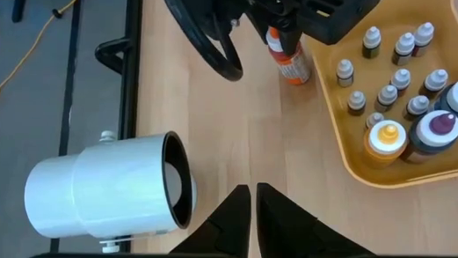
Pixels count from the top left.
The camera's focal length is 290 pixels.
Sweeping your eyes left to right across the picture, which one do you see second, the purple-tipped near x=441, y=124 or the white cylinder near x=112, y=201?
the purple-tipped
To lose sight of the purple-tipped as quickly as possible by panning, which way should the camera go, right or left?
left
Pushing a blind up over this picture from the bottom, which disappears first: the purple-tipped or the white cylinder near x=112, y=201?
the white cylinder
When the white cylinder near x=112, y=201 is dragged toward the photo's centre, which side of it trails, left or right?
left
